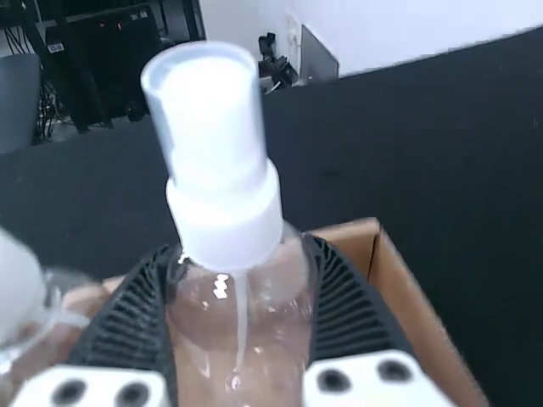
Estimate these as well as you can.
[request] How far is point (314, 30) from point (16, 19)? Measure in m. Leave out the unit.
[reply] 0.663
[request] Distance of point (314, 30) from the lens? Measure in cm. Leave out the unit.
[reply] 97.4
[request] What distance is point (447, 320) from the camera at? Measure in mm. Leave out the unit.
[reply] 181
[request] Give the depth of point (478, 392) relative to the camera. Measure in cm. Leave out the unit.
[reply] 11.7
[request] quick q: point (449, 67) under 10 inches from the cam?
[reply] no
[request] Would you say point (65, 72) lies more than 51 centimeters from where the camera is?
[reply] yes
